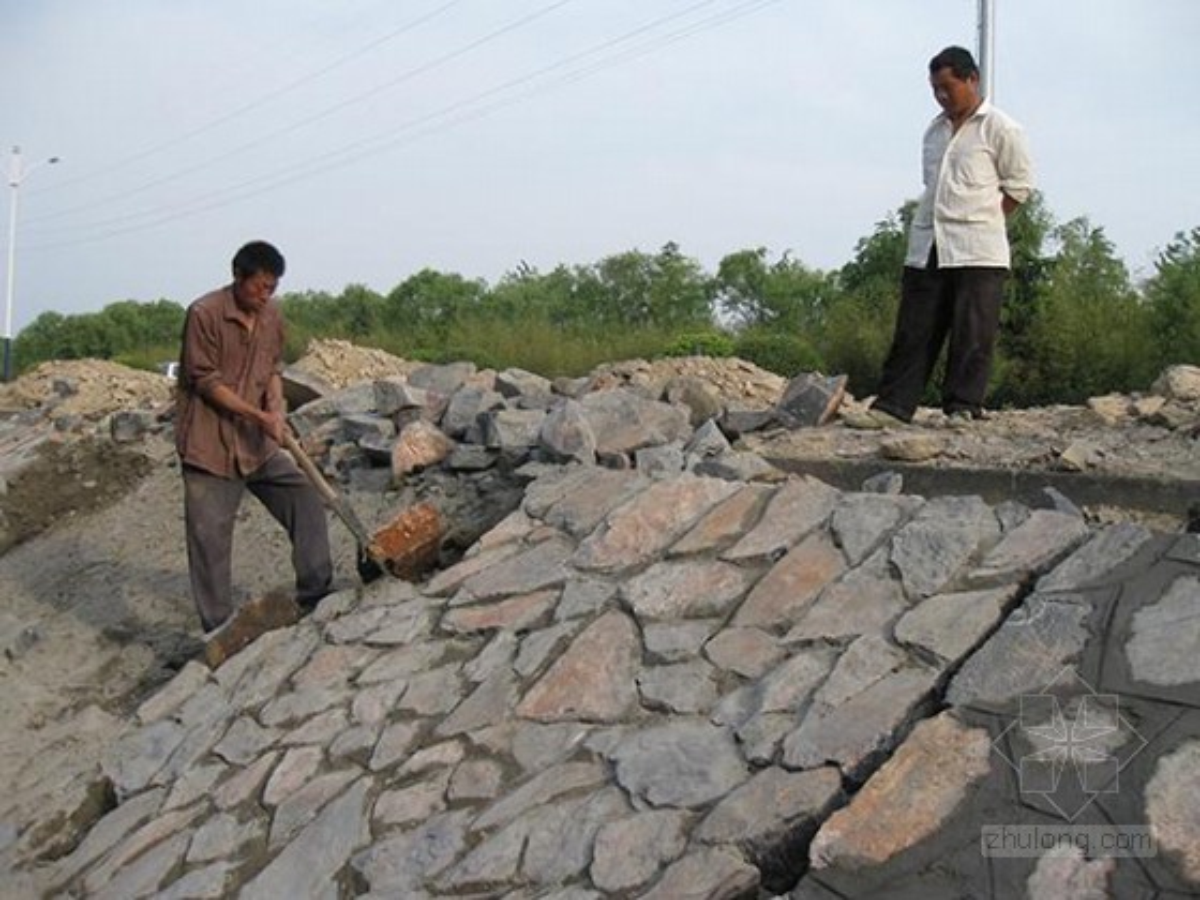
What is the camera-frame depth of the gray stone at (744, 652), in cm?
375.8
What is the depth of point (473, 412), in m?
6.879
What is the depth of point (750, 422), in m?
6.219
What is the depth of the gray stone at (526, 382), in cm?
757.4
